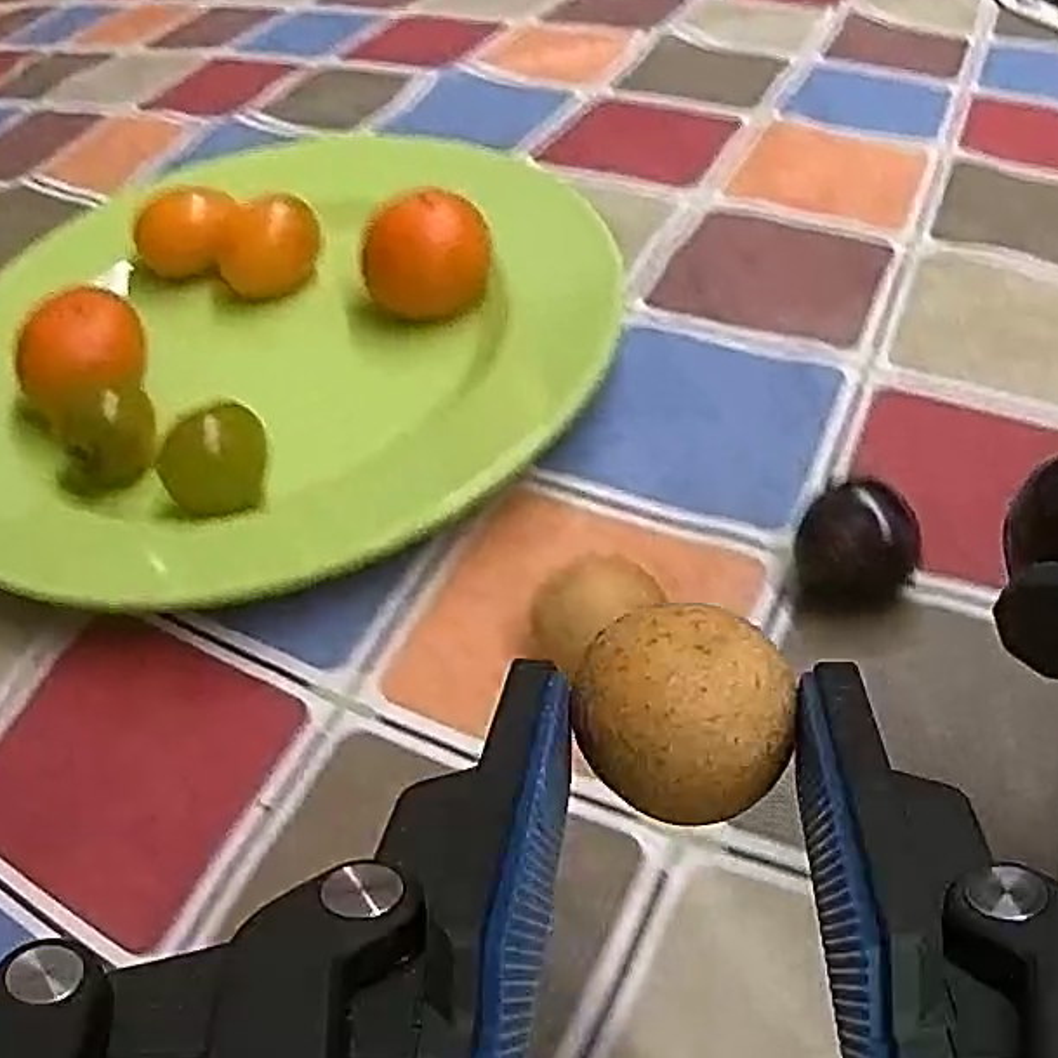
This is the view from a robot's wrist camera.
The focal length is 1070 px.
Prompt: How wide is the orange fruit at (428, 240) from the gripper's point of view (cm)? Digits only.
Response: 3.7

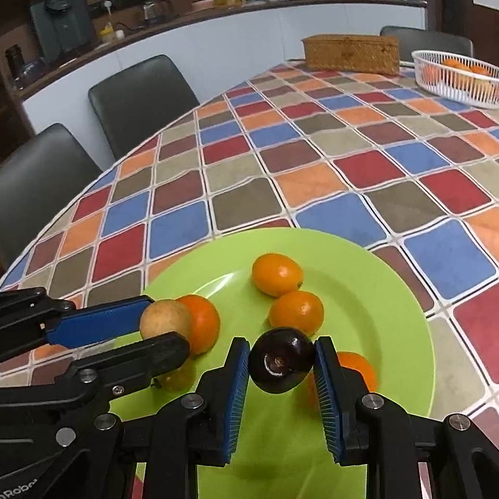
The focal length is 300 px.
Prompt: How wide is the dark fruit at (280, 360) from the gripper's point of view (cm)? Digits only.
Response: 2.4

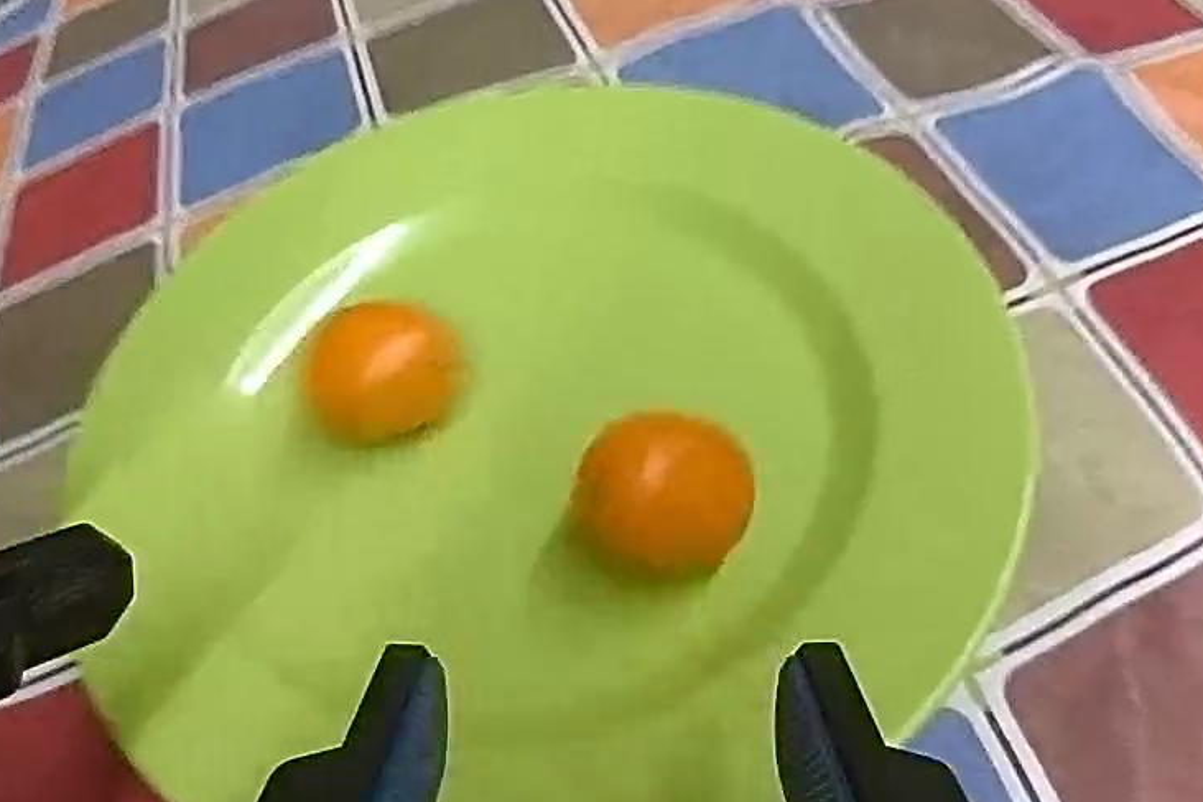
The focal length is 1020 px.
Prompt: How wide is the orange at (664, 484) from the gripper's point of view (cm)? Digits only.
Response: 3.4

